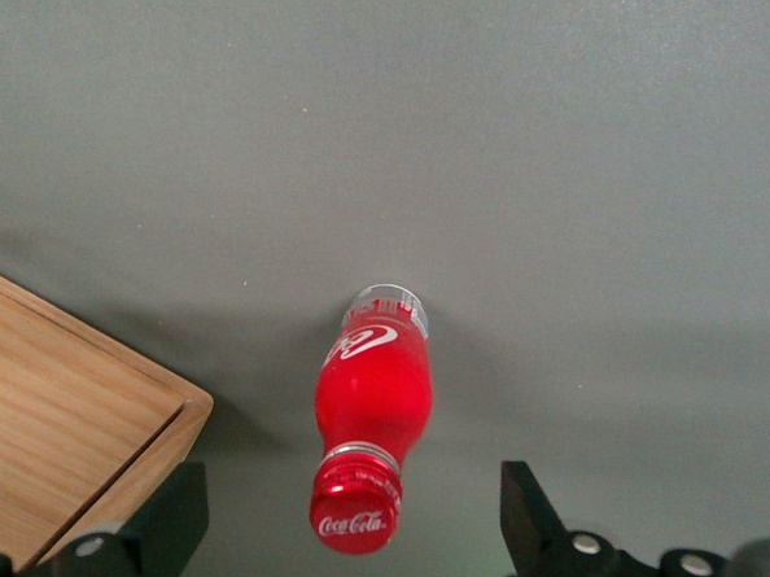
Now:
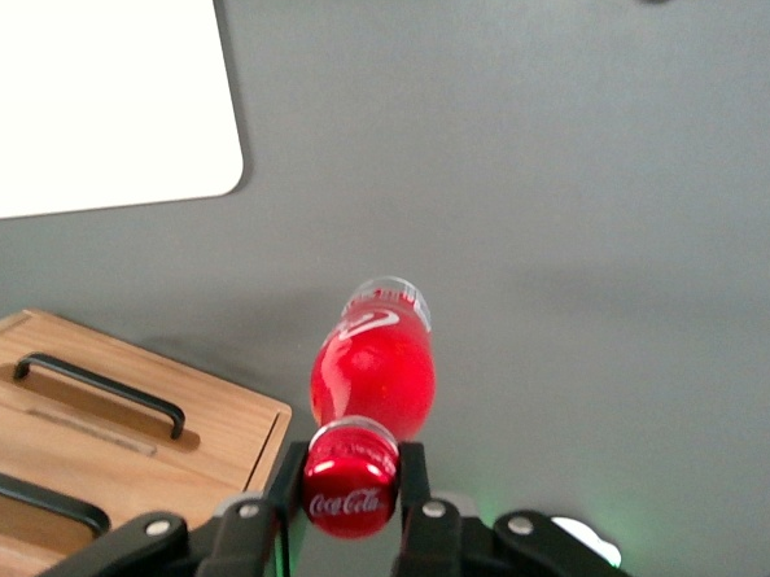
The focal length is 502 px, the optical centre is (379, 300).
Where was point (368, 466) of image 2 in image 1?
moved
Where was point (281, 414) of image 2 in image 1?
[191, 407]
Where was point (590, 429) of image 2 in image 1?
[741, 514]
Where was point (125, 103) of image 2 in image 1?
out of view
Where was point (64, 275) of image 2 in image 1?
out of view
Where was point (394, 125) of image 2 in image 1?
out of view
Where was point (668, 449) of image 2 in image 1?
out of view
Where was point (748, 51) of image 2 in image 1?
out of view
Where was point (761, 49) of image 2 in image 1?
out of view
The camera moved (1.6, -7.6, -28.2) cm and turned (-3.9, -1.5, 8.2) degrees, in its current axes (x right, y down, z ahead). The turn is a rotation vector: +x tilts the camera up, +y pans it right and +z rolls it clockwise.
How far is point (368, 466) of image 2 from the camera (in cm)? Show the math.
Same point in image 1: it moved, so can't triangulate
Depth ≈ 13.2 cm
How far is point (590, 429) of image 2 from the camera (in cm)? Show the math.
Same point in image 1: (741, 514)
Lens distortion: small
Without the rotation = (741, 514) rotated by (3.9, 1.5, -8.2) degrees = (777, 425)
Disparity in x = 777 - 590 = 187 px
Pixels from centre = 777 - 379 = 398 px
Depth = (focal length × move right - pixels from centre × move ahead) / disparity = (502 × 1.6 - 398 × (-28.2)) / 187 = (803.2 - (-11223.6)) / 187 = 12026.8 / 187 = 64.3 cm
